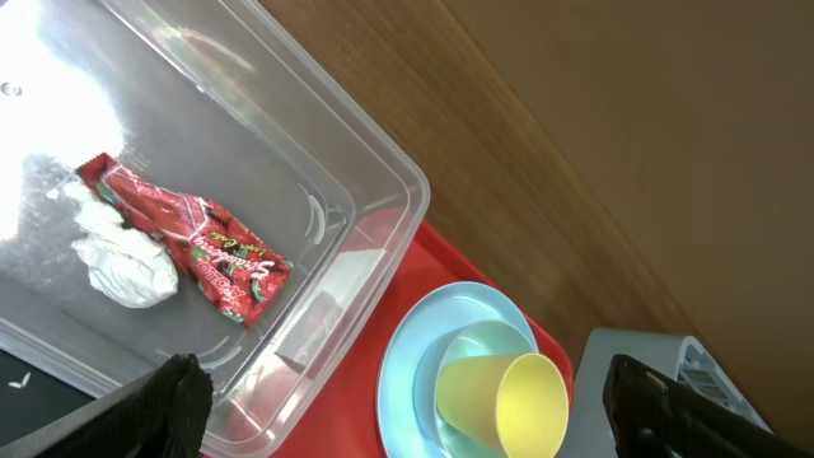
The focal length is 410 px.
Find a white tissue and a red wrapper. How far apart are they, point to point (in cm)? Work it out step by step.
White tissue: pixel (131, 269), depth ≈ 22.4 cm
Red wrapper: pixel (221, 255), depth ≈ 27.0 cm
Offset across the image ≈ 3.0 cm
Depth offset = 27.0 - 22.4 = 4.6 cm
Straight-line distance = √(offset across the image² + depth offset²) = √(3.0² + 4.6²) = 5.5 cm
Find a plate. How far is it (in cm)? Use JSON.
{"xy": [464, 303], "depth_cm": 38.5}
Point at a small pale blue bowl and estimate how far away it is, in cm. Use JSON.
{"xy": [490, 336], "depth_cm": 35.1}
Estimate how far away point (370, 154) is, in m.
0.264
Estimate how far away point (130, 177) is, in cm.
25.1
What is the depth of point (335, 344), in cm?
21.9
